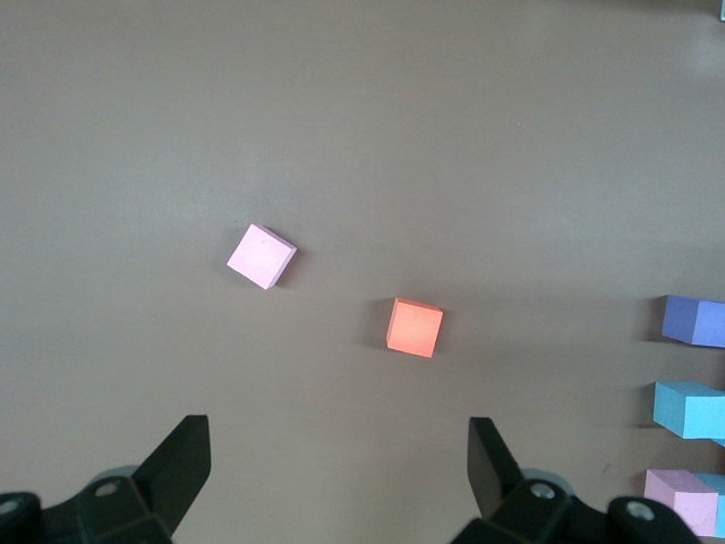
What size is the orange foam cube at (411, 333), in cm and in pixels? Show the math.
Real size ≈ 6.5 cm
Edges: (407, 351), (419, 303)
Apparent size = sqrt((419 - 407)^2 + (351 - 303)^2) = 49 px
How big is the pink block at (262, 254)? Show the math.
Real size ≈ 6.4 cm
Edges: (248, 277), (275, 235)
Apparent size = sqrt((275 - 248)^2 + (277 - 235)^2) = 50 px
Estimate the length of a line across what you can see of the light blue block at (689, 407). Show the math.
Real size ≈ 8.1 cm
Edges: (688, 438), (690, 382)
Apparent size = sqrt((690 - 688)^2 + (438 - 382)^2) = 56 px
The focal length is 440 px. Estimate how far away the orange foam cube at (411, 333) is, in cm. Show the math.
Depth = focal length * real size / apparent size = 440 * 6.5 / 49 = 58.4 cm
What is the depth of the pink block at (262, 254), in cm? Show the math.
Depth = focal length * real size / apparent size = 440 * 6.4 / 50 = 56.3 cm
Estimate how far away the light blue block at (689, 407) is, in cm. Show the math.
Depth = focal length * real size / apparent size = 440 * 8.1 / 56 = 63.6 cm
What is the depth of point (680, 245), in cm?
62.7
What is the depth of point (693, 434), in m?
0.584
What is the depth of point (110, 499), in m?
0.101
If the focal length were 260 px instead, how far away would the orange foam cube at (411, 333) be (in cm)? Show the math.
Depth = focal length * real size / apparent size = 260 * 6.5 / 49 = 34.5 cm
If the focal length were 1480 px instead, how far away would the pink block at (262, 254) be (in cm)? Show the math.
Depth = focal length * real size / apparent size = 1480 * 6.4 / 50 = 189.4 cm
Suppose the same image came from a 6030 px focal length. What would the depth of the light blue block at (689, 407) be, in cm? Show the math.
Depth = focal length * real size / apparent size = 6030 * 8.1 / 56 = 872.2 cm
